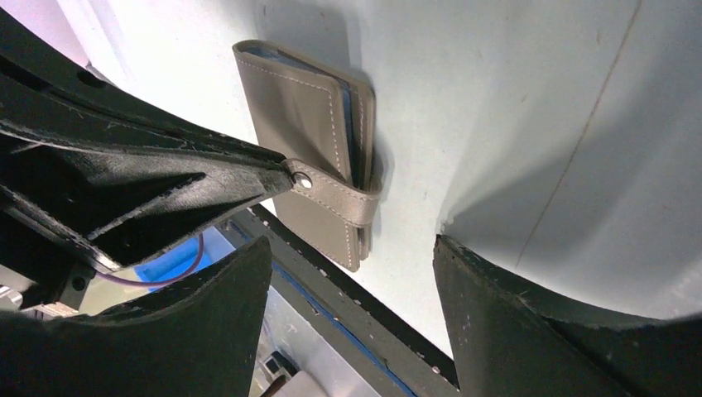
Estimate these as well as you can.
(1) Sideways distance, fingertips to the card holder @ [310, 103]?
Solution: left: 0.6 inches
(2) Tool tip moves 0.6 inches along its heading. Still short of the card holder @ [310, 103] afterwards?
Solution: yes
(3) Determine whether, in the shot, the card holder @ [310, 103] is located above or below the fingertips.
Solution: above
